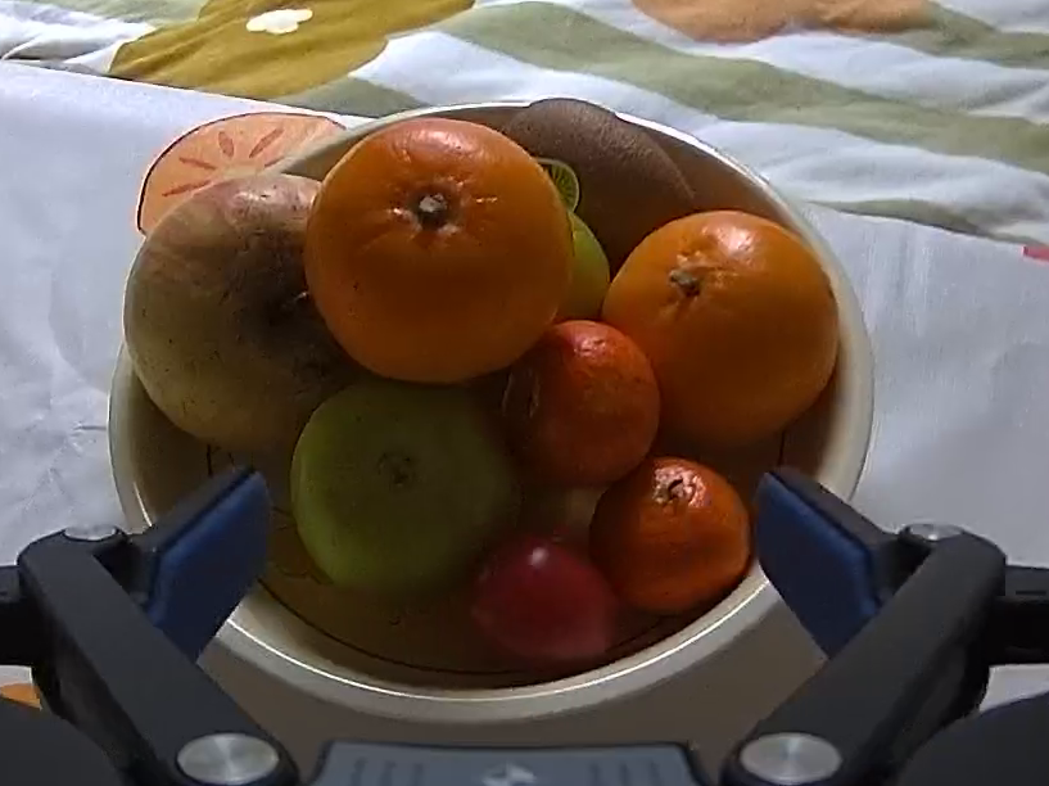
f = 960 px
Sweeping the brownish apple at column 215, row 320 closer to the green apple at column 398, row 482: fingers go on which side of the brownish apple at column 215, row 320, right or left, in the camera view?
Left
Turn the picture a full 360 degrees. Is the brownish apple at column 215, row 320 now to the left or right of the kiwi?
Left
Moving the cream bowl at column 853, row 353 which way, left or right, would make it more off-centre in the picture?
Right
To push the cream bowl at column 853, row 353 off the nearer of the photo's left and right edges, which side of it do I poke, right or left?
Left
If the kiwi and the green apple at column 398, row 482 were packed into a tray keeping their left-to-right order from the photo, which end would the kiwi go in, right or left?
Right
